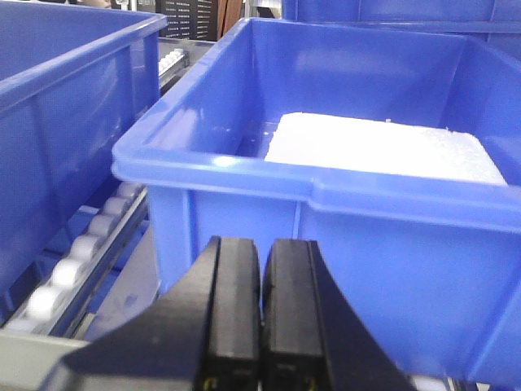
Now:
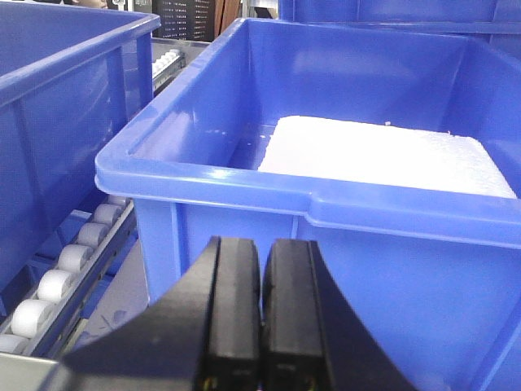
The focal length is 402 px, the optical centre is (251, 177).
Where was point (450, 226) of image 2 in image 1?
[442, 209]
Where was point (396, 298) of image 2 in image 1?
[392, 280]
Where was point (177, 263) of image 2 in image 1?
[188, 248]
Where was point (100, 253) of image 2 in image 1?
[110, 244]
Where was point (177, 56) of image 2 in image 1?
[182, 55]
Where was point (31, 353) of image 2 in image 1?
[47, 336]
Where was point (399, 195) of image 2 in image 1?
[395, 182]
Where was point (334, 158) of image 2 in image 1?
[335, 153]
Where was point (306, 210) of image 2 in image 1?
[309, 195]
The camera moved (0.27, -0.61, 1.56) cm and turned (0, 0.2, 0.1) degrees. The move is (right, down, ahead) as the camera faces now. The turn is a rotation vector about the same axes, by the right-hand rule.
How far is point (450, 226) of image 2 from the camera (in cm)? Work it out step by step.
Match in image 1: (442, 209)
Lens distortion: small
Corrected for the turn = (442, 209) rotated by (0, -0.2, -0.1) degrees = (440, 209)
Parallax in y = 209 - 226 = -17 px
Pixels from centre = 209 - 177 = 32 px
Depth = (focal length * move down - pixels from centre * move ahead) / parallax = (402 * (-0.61) - 32 * 1.56) / (-17) = (-245.22 - 49.92) / (-17) = -295.14 / (-17) = 17.4 cm
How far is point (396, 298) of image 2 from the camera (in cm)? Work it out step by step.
Match in image 1: (392, 280)
Lens distortion: small
Corrected for the turn = (392, 280) rotated by (0, -0.2, -0.1) degrees = (391, 280)
Parallax in y = 280 - 298 = -18 px
Pixels from centre = 280 - 177 = 103 px
Depth = (focal length * move down - pixels from centre * move ahead) / parallax = (402 * (-0.61) - 103 * 1.56) / (-18) = (-245.22 - 160.68) / (-18) = -405.9 / (-18) = 22.5 cm
